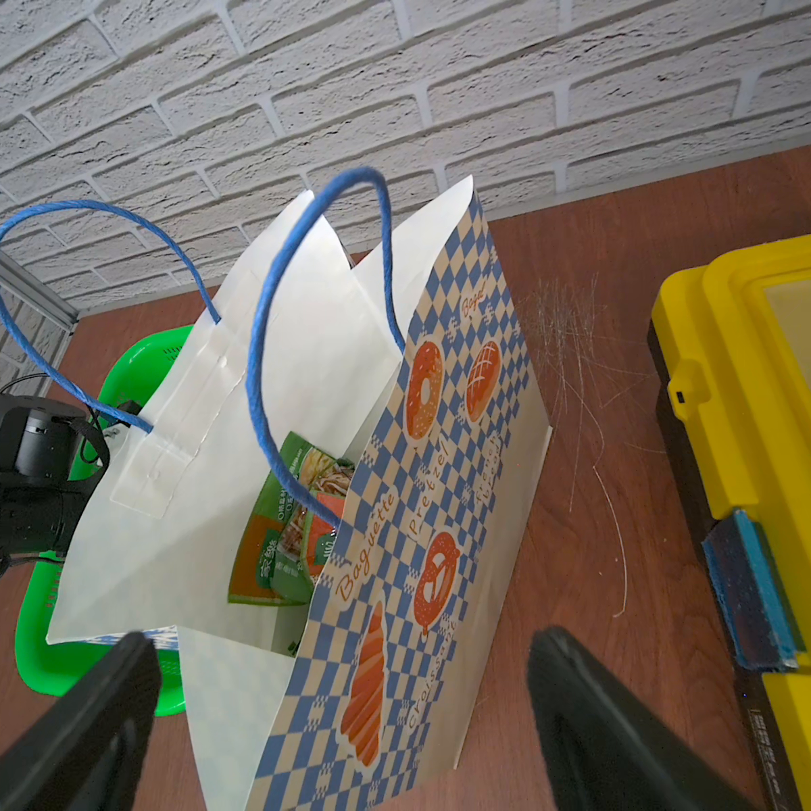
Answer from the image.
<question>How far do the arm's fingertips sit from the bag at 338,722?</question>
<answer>The gap is 12.2 centimeters.</answer>
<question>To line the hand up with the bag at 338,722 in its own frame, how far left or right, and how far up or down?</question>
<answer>Move the gripper 0.5 centimeters to the left and 11.0 centimeters down.</answer>
